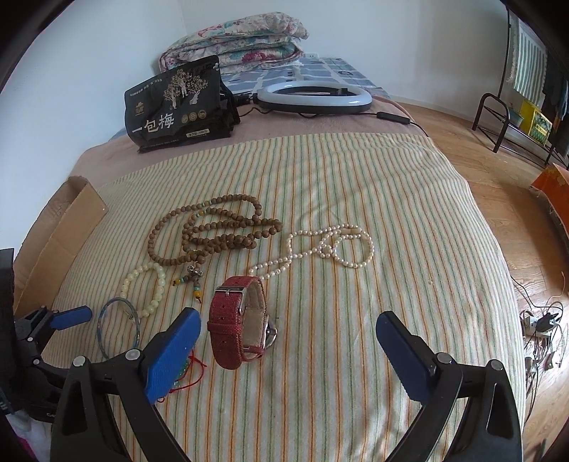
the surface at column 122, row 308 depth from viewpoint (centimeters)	17.1
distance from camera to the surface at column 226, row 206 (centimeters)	22.8
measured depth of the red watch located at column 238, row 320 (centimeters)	11.3
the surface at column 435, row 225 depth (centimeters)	19.2
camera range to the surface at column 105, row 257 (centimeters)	20.9
